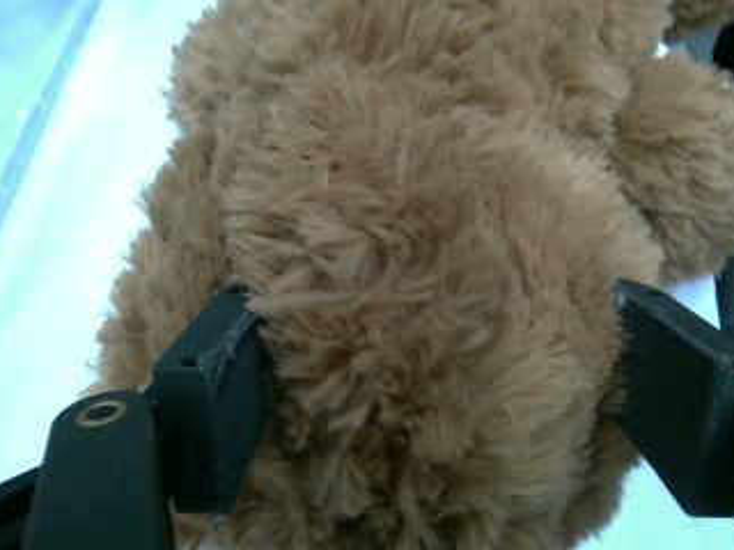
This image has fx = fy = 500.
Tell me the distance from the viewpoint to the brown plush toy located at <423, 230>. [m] The estimated depth of the brown plush toy located at <423, 230> from the camera is 0.081 meters.
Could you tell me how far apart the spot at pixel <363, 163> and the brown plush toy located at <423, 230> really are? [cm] Measured in 3D, the distance from the spot at pixel <363, 163> to the brown plush toy located at <423, 230> is 1.6 centimeters.
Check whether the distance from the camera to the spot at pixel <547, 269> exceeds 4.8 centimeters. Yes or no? Yes.
